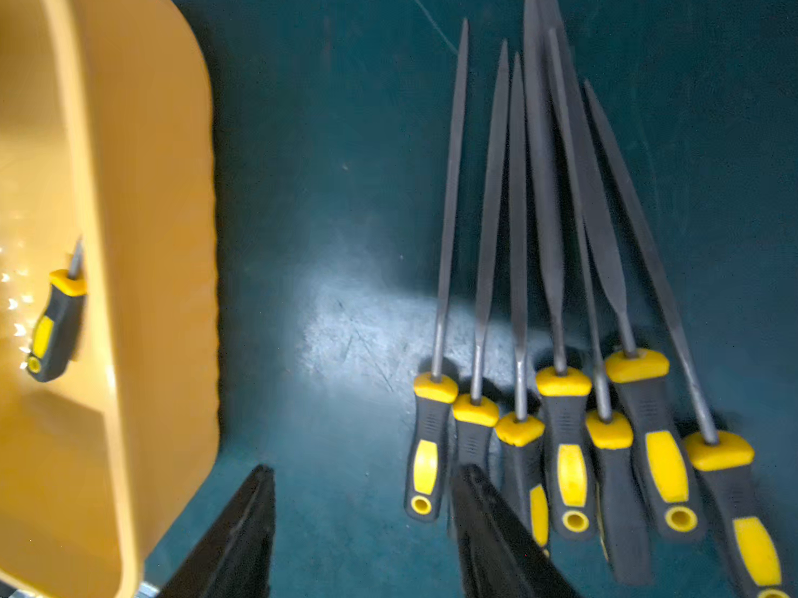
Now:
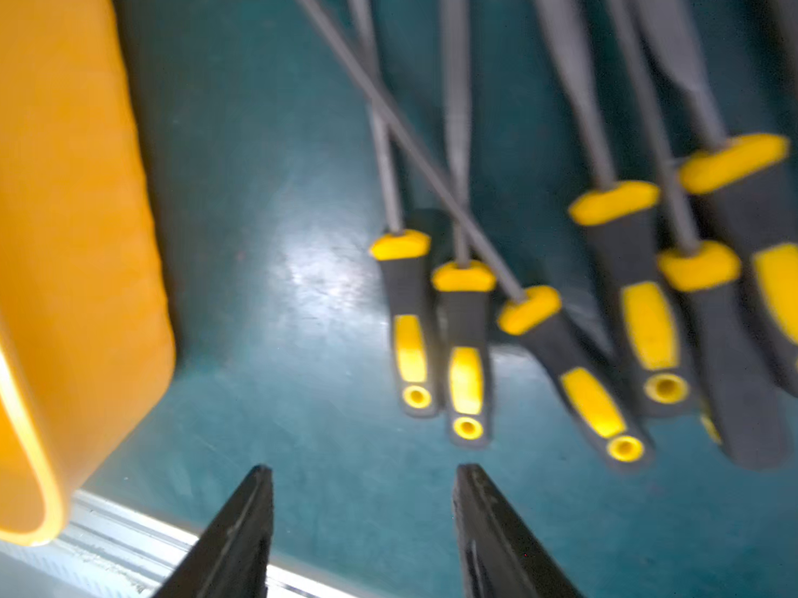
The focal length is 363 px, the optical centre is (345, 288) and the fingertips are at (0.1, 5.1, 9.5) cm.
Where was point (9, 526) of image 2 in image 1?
out of view
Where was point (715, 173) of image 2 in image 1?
[626, 372]
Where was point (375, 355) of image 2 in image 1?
[390, 460]
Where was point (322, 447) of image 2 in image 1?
[338, 536]
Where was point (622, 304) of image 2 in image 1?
[557, 456]
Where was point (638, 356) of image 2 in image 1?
[561, 494]
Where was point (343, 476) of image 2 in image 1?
[355, 564]
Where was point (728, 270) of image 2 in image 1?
[626, 441]
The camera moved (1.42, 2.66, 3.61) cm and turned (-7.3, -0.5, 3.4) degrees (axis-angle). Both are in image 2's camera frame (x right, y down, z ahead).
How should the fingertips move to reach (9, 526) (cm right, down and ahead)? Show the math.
Same point in image 1: out of view, so can't triangulate
Depth ≈ 11.6 cm
Right of the camera ≈ -10.8 cm
Down from the camera ≈ 7.1 cm
From the fingertips = (right, down, depth) − fingertips = (-10.8, 7.1, 11.6) − (0.1, 5.1, 9.5) = (-10.9, 2.0, 2.1) cm
Between the fingers? no
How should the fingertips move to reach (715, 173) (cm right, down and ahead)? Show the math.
Same point in image 1: (626, 372)
Lens distortion: small, but non-square pixels can throw off triangulation
Depth ≈ 8.1 cm
Right of the camera ≈ 8.2 cm
Down from the camera ≈ -2.4 cm
From the fingertips = (right, down, depth) − fingertips = (8.2, -2.4, 8.1) − (0.1, 5.1, 9.5) = (8.1, -7.5, -1.4) cm
Between the fingers? no
